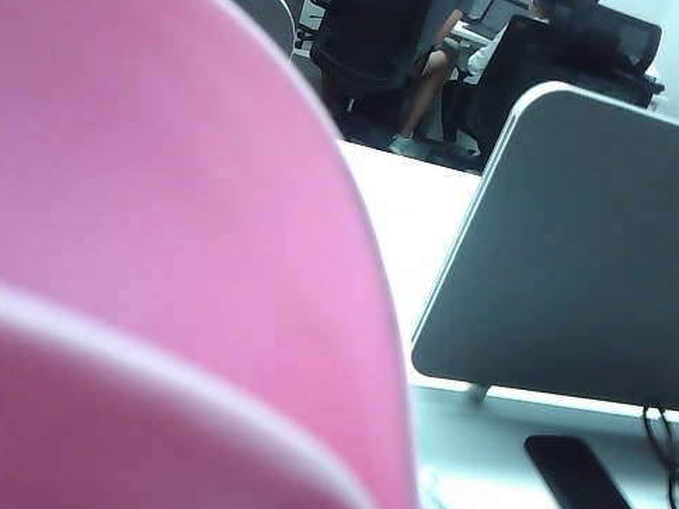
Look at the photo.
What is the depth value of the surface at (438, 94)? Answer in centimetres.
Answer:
361.9 cm
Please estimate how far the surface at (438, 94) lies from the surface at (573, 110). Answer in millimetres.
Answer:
3211 mm
